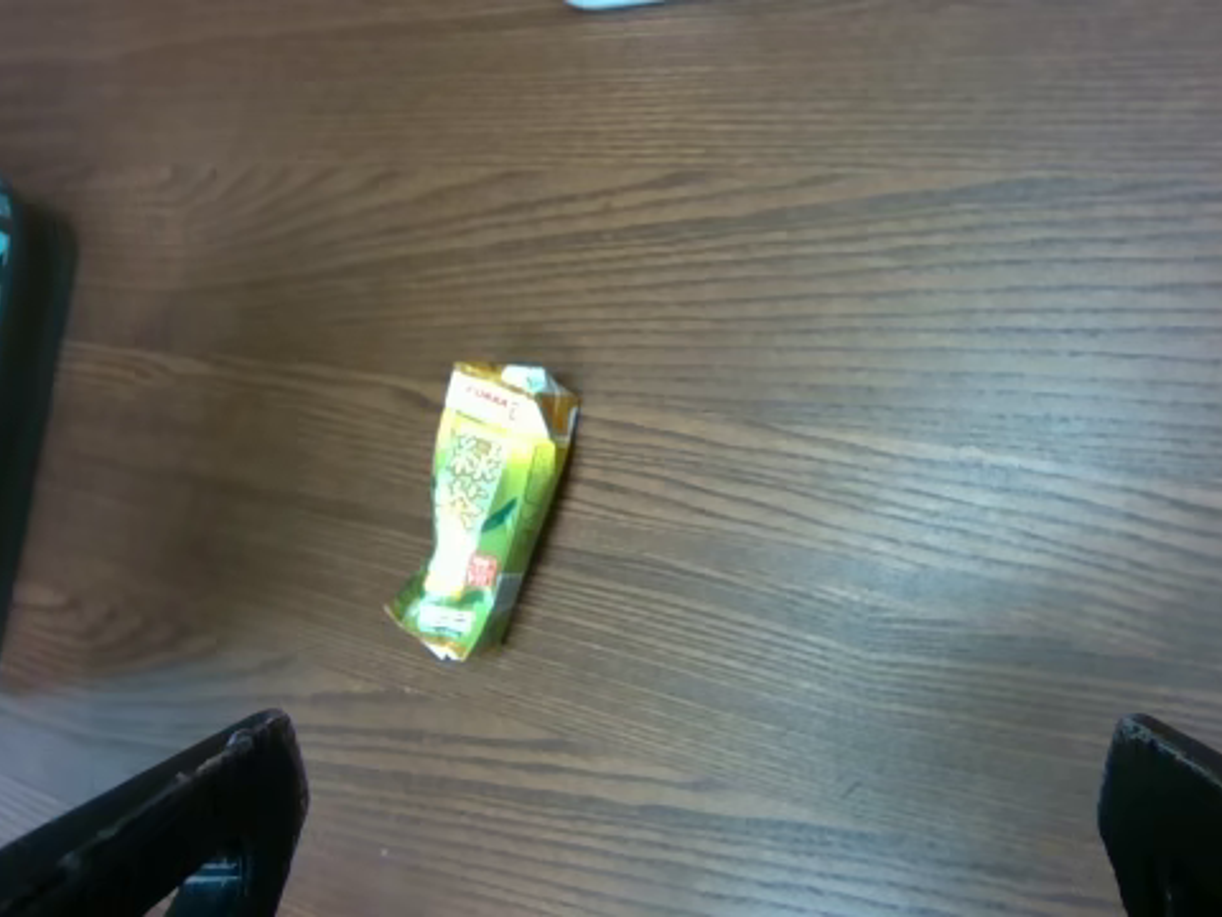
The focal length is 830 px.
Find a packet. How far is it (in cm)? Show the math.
Location: (510, 408)
Endpoints: (440, 658), (523, 366)
Apparent size = sqrt((523 - 440)^2 + (658 - 366)^2) = 304 px
Actual size ≈ 14.0 cm
Distance from the camera = focal length * actual size / apparent size = 830 * 14.0 / 304 = 38.2 cm
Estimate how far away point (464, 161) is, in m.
0.459
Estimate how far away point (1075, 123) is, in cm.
35.0
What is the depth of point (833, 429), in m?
0.370
